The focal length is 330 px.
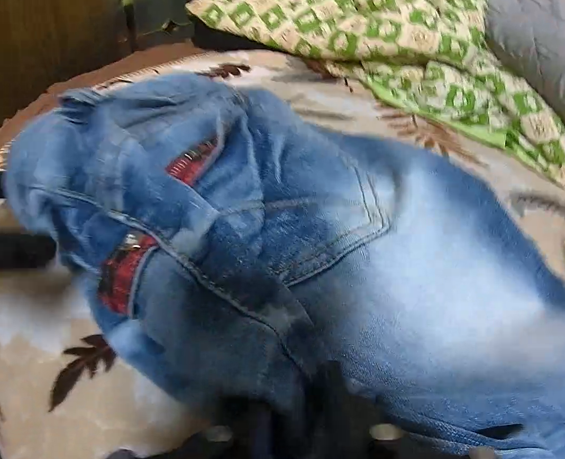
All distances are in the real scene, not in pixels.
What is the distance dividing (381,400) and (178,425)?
93 mm

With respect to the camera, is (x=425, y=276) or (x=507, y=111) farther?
(x=507, y=111)

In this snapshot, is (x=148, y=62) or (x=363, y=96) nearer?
(x=363, y=96)

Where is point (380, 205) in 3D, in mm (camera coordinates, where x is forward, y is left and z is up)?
(155, -47, 13)

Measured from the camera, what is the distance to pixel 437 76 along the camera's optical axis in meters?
0.352

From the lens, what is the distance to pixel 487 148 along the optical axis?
13.13 inches

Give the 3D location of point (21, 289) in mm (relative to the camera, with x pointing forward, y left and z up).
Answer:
(170, 182, -32)

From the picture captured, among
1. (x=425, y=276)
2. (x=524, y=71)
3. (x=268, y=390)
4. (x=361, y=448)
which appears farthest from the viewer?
(x=524, y=71)

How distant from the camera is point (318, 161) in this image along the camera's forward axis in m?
0.170

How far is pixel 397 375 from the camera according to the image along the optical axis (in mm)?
113

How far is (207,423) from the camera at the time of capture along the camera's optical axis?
0.417 feet

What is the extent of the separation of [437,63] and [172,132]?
1.218 feet

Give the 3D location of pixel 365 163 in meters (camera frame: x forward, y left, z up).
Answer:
(0.175, -0.045, 0.038)

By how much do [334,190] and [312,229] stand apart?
0.026 m

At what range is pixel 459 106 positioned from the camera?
0.349m

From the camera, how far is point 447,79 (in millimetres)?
345

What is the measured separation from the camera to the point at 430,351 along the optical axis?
0.389 feet

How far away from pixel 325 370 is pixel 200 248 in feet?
0.215

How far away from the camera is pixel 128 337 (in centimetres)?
12.2

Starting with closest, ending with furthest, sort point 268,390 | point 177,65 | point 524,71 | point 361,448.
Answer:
1. point 361,448
2. point 268,390
3. point 524,71
4. point 177,65

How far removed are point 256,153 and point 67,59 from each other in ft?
2.829

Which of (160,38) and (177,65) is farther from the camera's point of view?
(160,38)

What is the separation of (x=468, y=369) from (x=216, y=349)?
10.6cm
